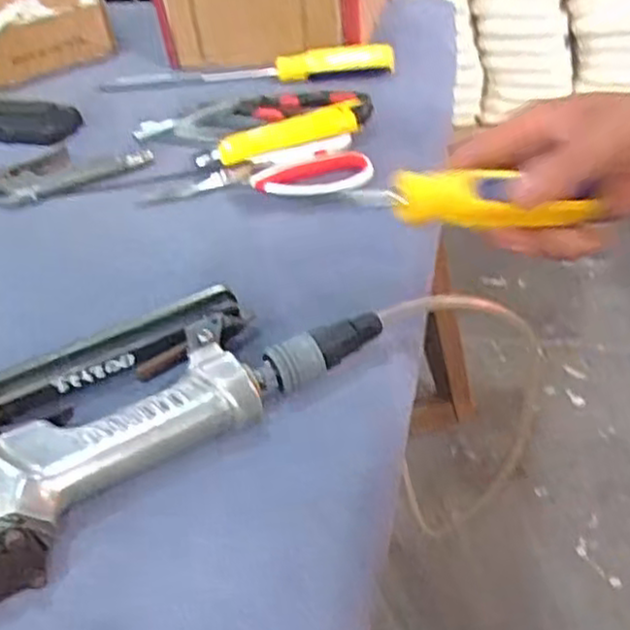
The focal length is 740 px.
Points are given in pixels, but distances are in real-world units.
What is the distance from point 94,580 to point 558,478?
3.398 feet

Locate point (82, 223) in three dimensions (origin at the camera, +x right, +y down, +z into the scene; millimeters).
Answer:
(-185, -73, 591)

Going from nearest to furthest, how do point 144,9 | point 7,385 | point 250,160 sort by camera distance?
point 7,385 < point 250,160 < point 144,9

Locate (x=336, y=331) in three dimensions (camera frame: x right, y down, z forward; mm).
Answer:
(12, 10, 427)

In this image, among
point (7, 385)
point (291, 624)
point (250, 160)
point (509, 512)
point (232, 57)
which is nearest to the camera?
point (291, 624)

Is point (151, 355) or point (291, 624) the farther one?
point (151, 355)

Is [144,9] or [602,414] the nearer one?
[144,9]

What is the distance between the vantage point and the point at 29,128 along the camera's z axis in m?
0.71

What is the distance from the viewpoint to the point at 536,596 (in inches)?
42.39

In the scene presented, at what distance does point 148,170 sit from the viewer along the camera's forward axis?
61.8 cm

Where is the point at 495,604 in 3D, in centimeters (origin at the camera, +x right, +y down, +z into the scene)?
(26.1, 41.8, 106.6)

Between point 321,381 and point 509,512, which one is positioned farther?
point 509,512

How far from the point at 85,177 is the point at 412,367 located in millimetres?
341

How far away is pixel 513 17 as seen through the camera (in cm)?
166.8

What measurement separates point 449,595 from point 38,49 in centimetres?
89.3

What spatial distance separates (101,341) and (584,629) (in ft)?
2.90

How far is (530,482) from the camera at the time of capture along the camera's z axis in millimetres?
1233

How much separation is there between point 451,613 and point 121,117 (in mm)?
792

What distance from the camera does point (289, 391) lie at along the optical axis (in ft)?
1.36

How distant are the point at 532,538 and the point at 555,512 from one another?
2.73 inches

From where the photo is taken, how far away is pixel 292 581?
0.33 meters

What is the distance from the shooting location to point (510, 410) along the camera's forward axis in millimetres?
1345

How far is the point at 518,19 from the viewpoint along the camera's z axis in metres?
1.67
